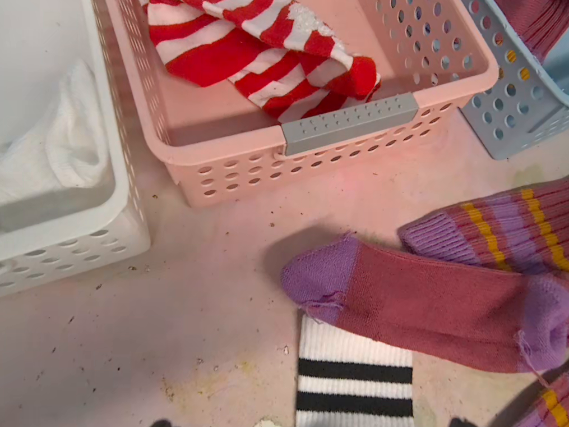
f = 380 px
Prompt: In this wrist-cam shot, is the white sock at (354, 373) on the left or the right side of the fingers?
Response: Should be right.

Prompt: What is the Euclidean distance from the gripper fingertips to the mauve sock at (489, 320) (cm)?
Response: It measures 18.0cm.

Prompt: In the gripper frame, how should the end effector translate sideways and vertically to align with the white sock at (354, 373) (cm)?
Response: Move the gripper 2.5cm to the right and 10.2cm down.

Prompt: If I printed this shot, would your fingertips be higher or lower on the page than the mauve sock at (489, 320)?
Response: In the shot, the fingertips appear lower than the mauve sock at (489, 320).

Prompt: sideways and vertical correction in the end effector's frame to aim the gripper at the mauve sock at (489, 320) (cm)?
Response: The sideways and vertical offset from the gripper's axis to the mauve sock at (489, 320) is 11.0cm to the right and 7.7cm down.

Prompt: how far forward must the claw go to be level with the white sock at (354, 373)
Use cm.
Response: About 10.3cm, forward only.

